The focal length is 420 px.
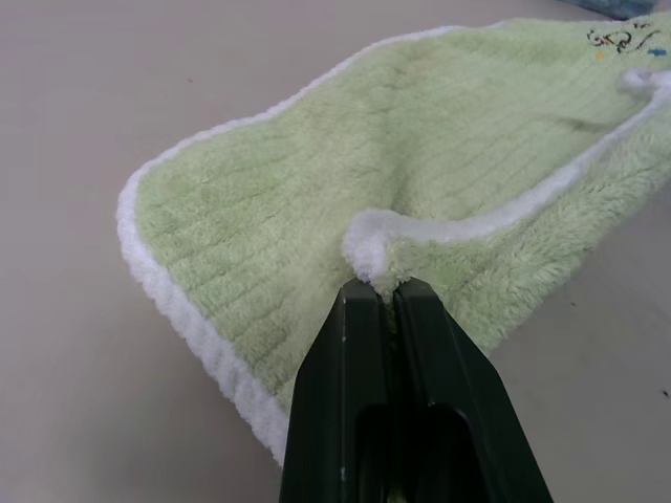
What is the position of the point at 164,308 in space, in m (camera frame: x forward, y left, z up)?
(0.101, 0.042, -0.014)

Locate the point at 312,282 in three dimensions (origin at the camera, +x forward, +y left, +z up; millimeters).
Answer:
(104, 6, -7)

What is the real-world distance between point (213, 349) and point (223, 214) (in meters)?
0.039

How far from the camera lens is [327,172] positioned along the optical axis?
12.9 centimetres

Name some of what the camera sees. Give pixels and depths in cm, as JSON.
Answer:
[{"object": "white edging", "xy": [370, 235], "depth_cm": 9.5}]

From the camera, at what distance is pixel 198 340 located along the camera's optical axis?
0.096 m

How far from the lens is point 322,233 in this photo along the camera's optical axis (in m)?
0.113

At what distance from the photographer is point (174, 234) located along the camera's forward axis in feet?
0.355

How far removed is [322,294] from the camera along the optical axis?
10.1cm

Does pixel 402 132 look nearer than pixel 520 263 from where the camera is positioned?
No

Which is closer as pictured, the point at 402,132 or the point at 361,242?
the point at 361,242

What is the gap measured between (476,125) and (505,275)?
0.262 feet

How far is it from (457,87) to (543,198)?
0.270 ft

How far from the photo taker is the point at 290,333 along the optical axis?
95 mm

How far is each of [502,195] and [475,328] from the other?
0.050 metres

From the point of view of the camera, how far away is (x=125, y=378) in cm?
10.4

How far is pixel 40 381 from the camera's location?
0.109 meters
